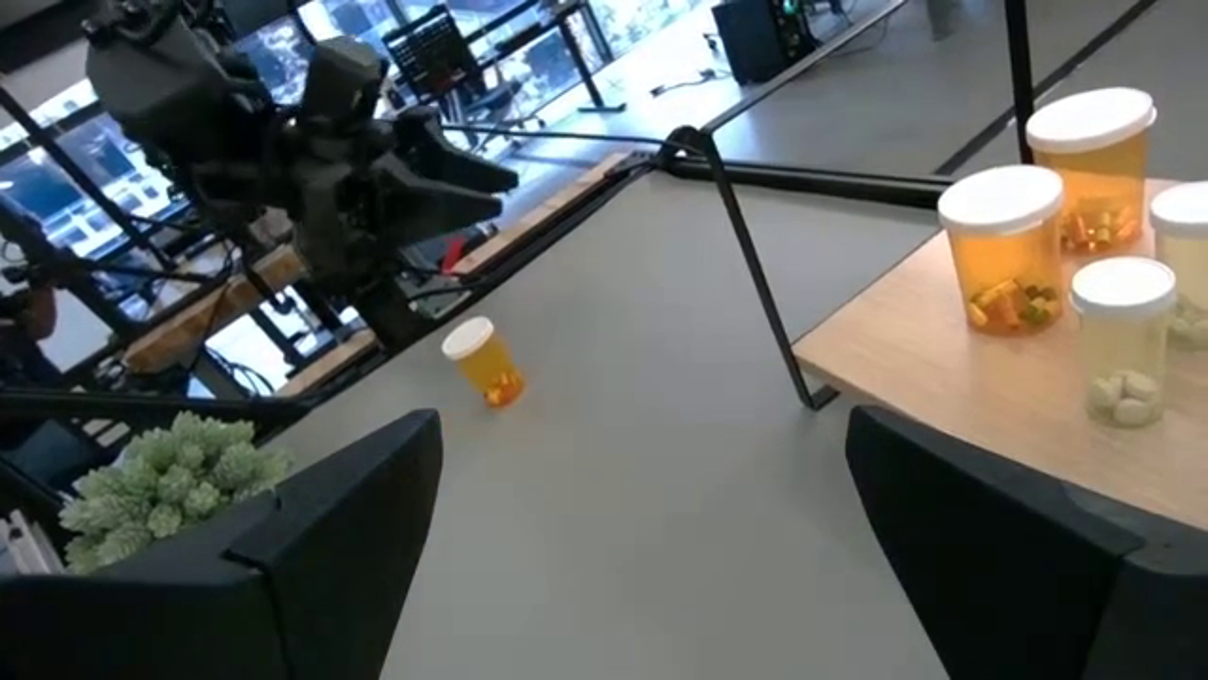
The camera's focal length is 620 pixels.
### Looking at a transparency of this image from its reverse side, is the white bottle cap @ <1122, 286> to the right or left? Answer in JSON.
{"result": "left"}

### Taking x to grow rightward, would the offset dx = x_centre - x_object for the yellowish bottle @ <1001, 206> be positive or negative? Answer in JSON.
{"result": "negative"}

